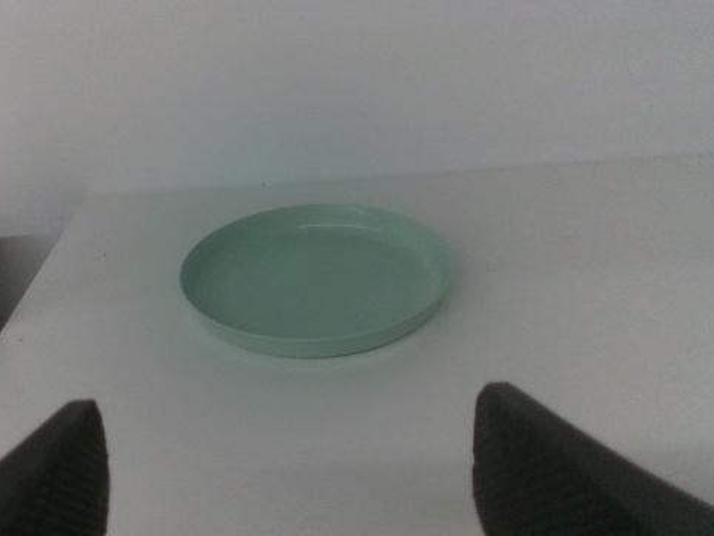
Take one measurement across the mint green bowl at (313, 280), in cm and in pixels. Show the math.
Real span ~ 18.4 cm
Edge pixels: (180, 280), (448, 280)
Apparent span = 448 - 180 = 268 px
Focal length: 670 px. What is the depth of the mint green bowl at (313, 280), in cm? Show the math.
Distance from the camera = focal length * real span / apparent span = 670 * 18.4 / 268 = 46.0 cm
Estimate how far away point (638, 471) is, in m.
0.086
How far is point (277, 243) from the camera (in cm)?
53.7
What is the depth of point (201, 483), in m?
0.328
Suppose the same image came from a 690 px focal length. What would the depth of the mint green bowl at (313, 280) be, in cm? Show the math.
Distance from the camera = focal length * real span / apparent span = 690 * 18.4 / 268 = 47.4 cm
